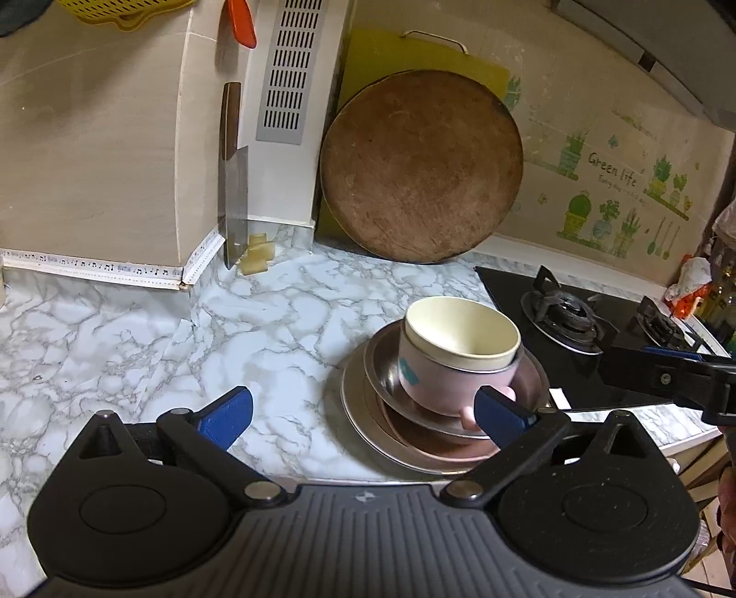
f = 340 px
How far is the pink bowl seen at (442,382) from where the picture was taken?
~28.5 cm
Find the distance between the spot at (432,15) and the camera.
~49.8 cm
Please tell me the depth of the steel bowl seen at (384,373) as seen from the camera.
~32.8 cm
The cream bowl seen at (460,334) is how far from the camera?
~34.8 cm
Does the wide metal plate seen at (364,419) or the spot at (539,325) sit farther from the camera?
the spot at (539,325)
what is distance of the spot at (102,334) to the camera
~36.0 cm
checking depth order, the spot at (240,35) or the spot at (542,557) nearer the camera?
the spot at (542,557)
